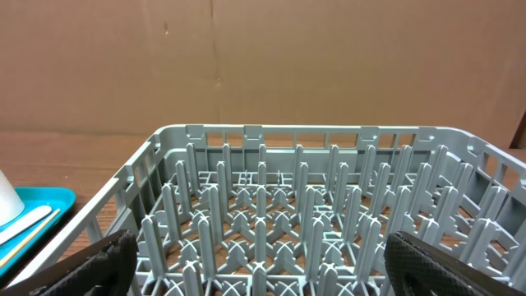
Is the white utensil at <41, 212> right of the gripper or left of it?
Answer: Left
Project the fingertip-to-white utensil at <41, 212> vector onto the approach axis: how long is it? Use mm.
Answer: 229 mm
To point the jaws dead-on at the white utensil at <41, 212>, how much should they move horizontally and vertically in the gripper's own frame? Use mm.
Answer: 313 mm left / 169 mm down
